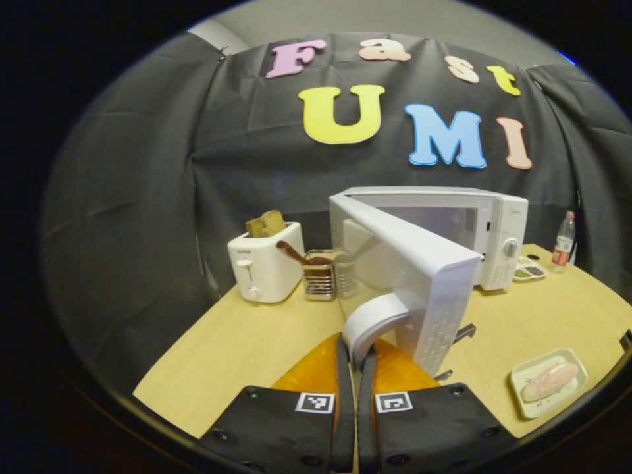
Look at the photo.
What depth would a depth sensor at the camera report for point column 279, row 177? Give it in meters.
Answer:
0.782 metres
How much is the distance from point column 243, row 380 to point column 528, row 252? Give it in meters.
Answer:
1.028 metres
Point column 214, row 249 closer than point column 243, row 380? (yes/no)
Answer:
no
